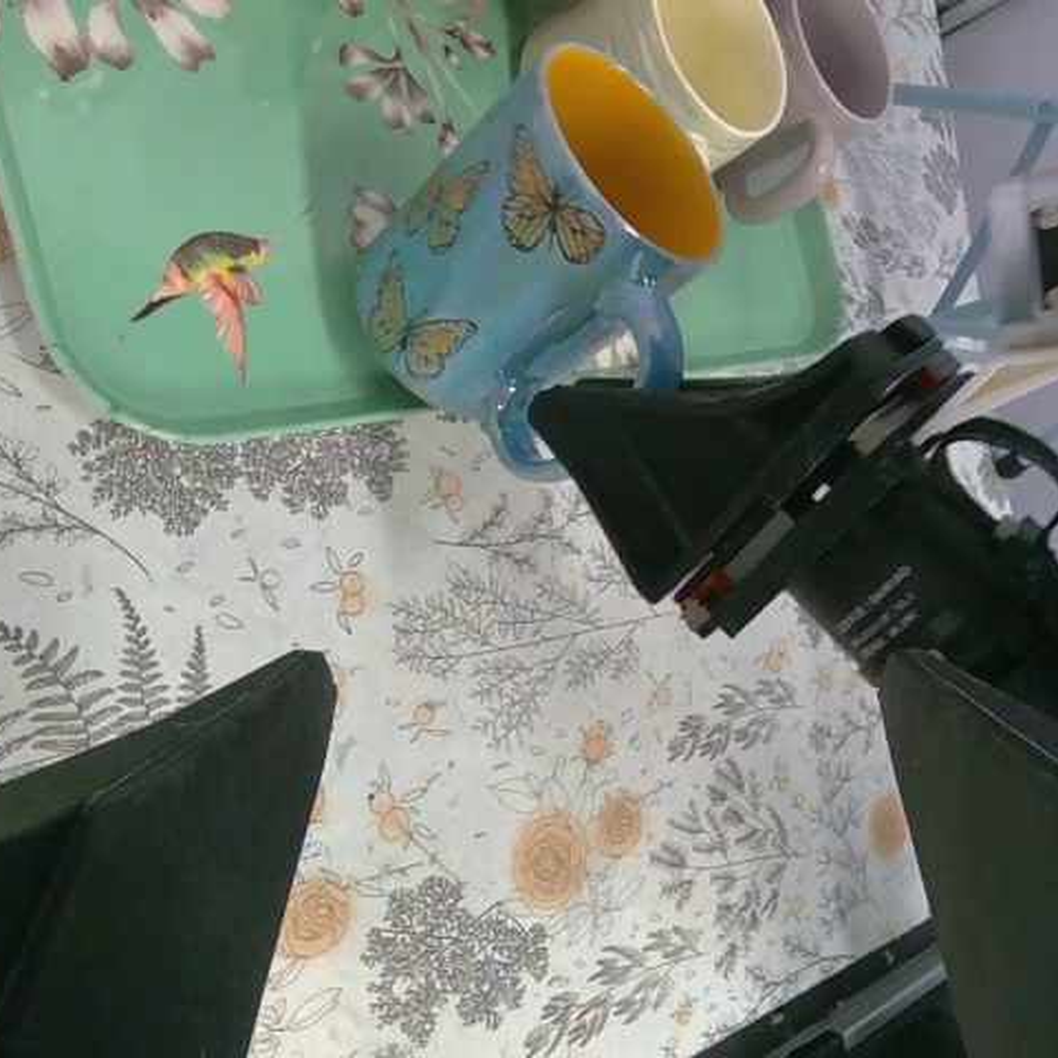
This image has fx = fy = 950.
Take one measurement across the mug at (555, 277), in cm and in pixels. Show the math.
Actual span ~ 13.0 cm
Edge pixels: (438, 407), (684, 136)
Apparent span = sqrt((684 - 438)**2 + (407 - 136)**2) = 366 px
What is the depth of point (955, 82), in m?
0.823
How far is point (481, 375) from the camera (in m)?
0.336
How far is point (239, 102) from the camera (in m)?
0.346
